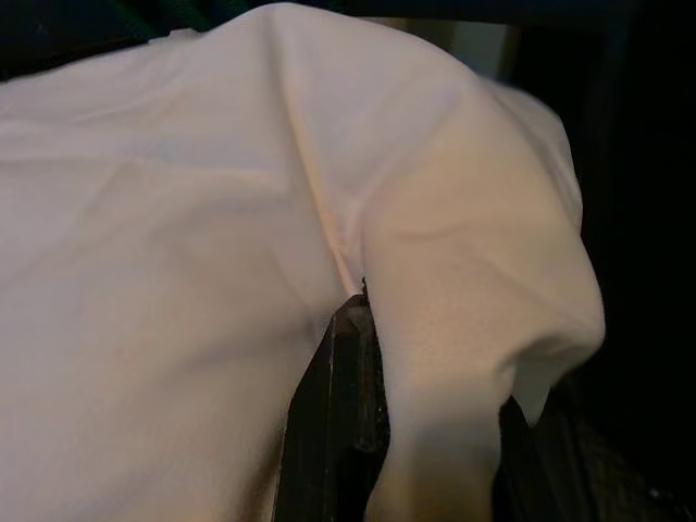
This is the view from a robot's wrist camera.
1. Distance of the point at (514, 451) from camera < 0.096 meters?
yes
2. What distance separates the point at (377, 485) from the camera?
0.063 meters
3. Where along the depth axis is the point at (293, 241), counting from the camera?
0.111 meters
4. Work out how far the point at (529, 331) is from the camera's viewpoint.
0.071 meters
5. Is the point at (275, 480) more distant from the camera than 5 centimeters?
yes
